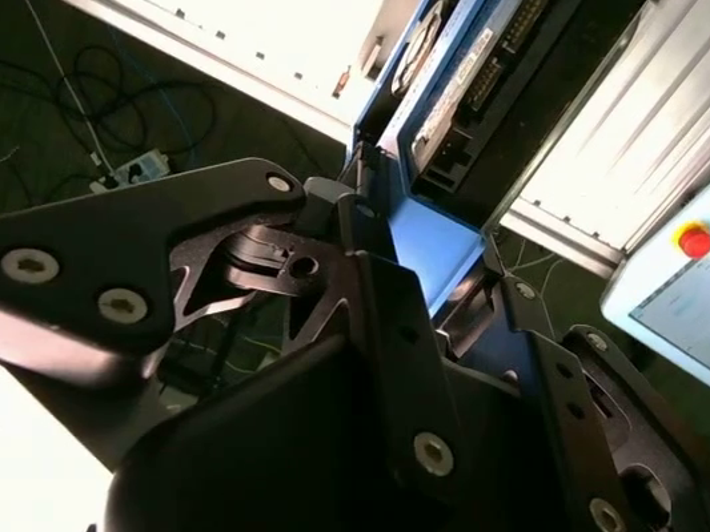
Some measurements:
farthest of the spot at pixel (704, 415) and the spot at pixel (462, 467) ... The spot at pixel (704, 415).
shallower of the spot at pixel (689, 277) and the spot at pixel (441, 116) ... The spot at pixel (441, 116).
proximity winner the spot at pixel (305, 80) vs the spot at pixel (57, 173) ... The spot at pixel (305, 80).
